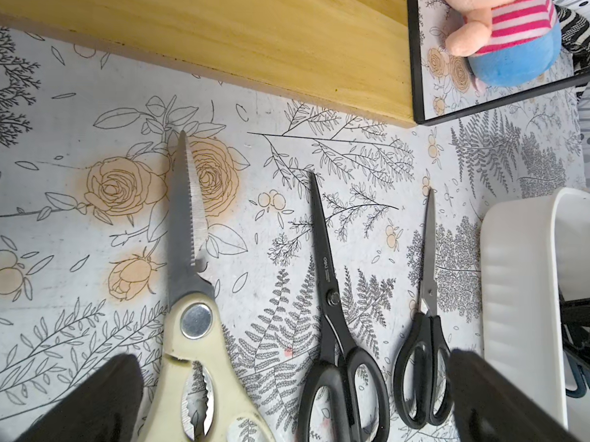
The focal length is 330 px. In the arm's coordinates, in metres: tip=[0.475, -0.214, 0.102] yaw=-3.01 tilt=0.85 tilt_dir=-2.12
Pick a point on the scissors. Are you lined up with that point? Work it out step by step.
Scissors: at (332, 371)
Where the gripper would land if lowered vertically: (193, 314)
Gap right in the picture ~ 0.088 m
Gap up in the picture ~ -0.043 m
Picture right, in the arm's axes = (cos(yaw), sin(yaw)) = (cos(-3.01), sin(-3.01)) = (-0.991, -0.131)
Picture up, in the arm's axes = (-sin(yaw), cos(yaw)) = (0.131, -0.991)
Move = gap right * picture right + gap up * picture up = 0.088 * (-0.991, -0.131) + (-0.043) * (0.131, -0.991) = (-0.093, 0.031) m
Goal = tip + move = (0.475, -0.214) + (-0.093, 0.031) = (0.382, -0.183) m
Distance to move = sqrt((-0.093)**2 + 0.031**2) = 0.098 m
Lined up (within 0.02 m)? 0.098 >= 0.02, so no
